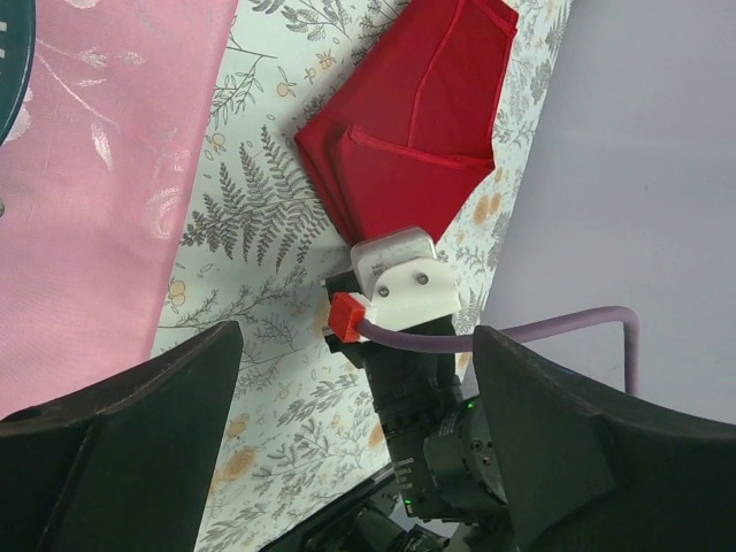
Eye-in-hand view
larger camera distance point <362, 512> or point <434, 311>: point <362, 512>
larger camera distance point <603, 526> or point <352, 186>: point <352, 186>
larger camera distance point <545, 431> or point <189, 331>: point <189, 331>
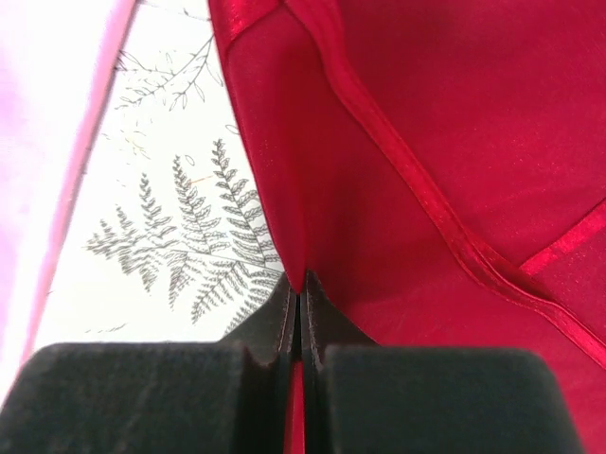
larger camera distance point <256, 350> or point <542, 363>: point <256, 350>
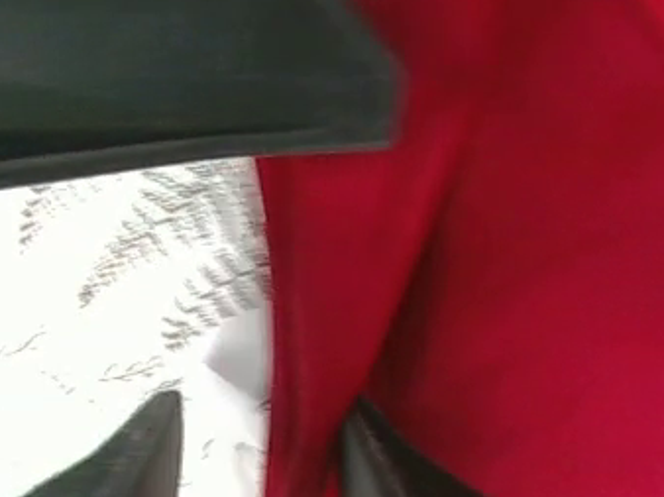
larger camera distance point <439, 238> or point <250, 16>: point <439, 238>
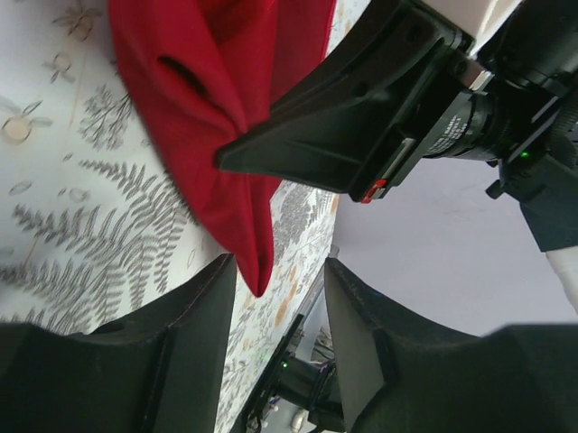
larger camera distance point <169, 47> or point <183, 388>: point <169, 47>
